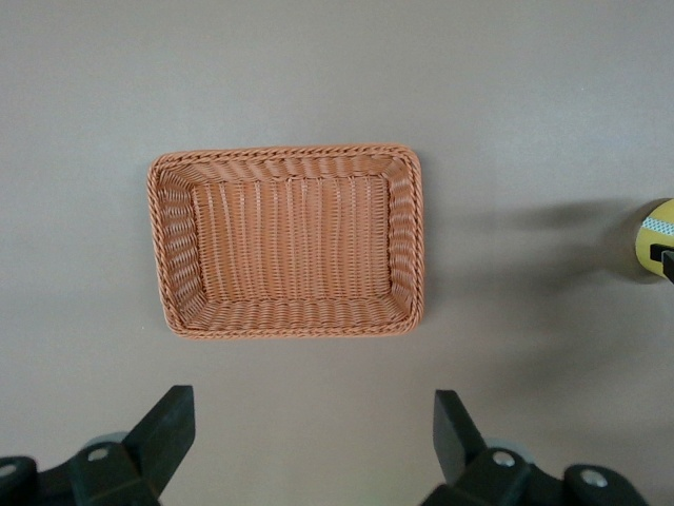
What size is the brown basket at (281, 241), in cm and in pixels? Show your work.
Physical size ~ 34.7 cm
Edges: (154, 247), (423, 237)
Size in the image = sqrt((423 - 154)**2 + (247 - 237)**2) = 269 px
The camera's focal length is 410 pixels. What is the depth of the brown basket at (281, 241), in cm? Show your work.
Depth = focal length * physical size / size in the image = 410 * 34.7 / 269 = 52.9 cm
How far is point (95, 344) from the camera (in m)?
0.617
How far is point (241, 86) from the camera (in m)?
0.551
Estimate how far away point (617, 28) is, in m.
0.529
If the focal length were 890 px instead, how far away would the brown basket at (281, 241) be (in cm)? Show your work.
Depth = focal length * physical size / size in the image = 890 * 34.7 / 269 = 114.8 cm
